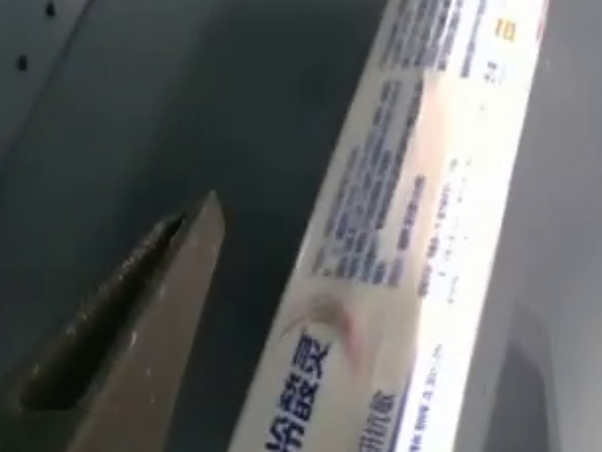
Could you estimate how far the spot at (502, 245) is from the camera (cm)? No need to be exact.
Relative to the camera, the spot at (502, 245) sits at a depth of 20 cm.

Could you estimate how far the spot at (129, 358) is from the camera (cm)? No need to be exact.
Relative to the camera, the spot at (129, 358) sits at a depth of 9 cm.

Could you estimate how far the spot at (212, 350) is from the camera (cm)? No need to be exact.
Relative to the camera, the spot at (212, 350) sits at a depth of 20 cm.

Could you estimate how far the spot at (24, 194) is from the camera (cm)? No need to be exact.
Relative to the camera, the spot at (24, 194) sits at a depth of 24 cm.

Could you estimate how far the spot at (133, 381) is from the camera (cm)? No need to be exact.
Relative to the camera, the spot at (133, 381) sits at a depth of 9 cm.

Could you estimate how far the spot at (435, 220) is from the camera (cm)? No need to be exact.
Relative to the camera, the spot at (435, 220) sits at a depth of 14 cm.

